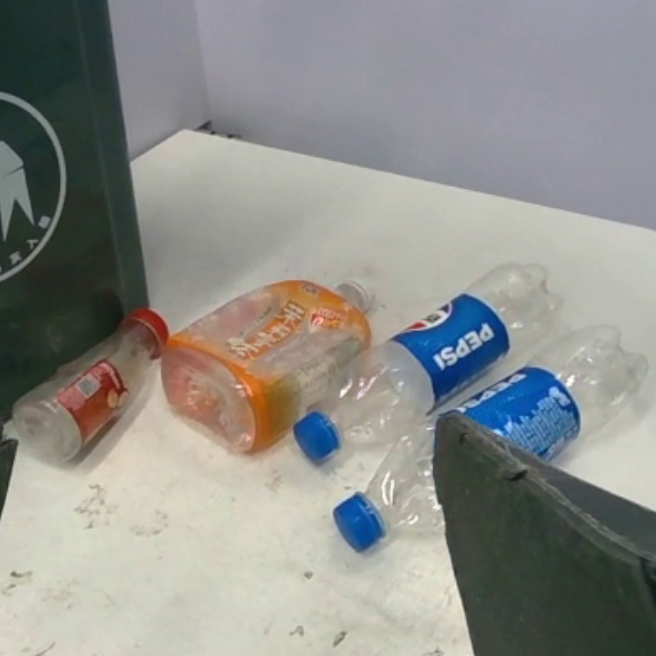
Relative to the red cap at pixel <143, 316>, how far left/right, up/down and forward/back is the bottle at pixel <494, 321>, using the camera's directions? In centimetres, please. Count right and up and forward as positive. Format: JSON
=> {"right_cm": 26.4, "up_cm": -0.6, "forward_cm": -7.9}
is the bottle less than 8 cm across
Format: JSON
=> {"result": true}
